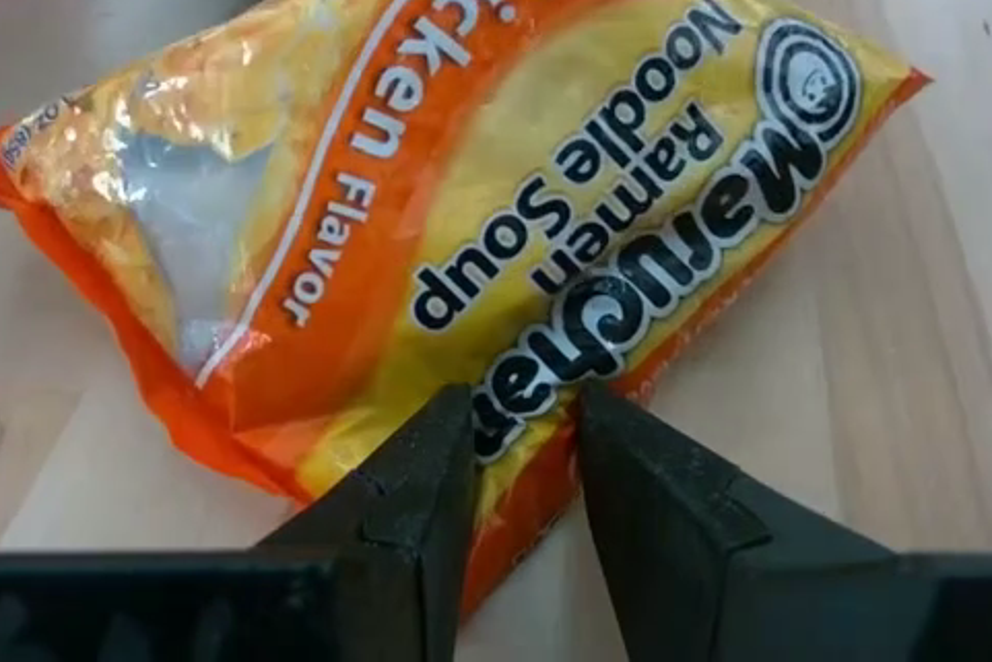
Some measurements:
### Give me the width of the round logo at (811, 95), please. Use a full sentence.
In reality, the round logo at (811, 95) is 2.1 cm wide.

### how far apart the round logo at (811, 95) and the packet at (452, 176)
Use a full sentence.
The vector from the round logo at (811, 95) to the packet at (452, 176) has a length of 6.7 cm.

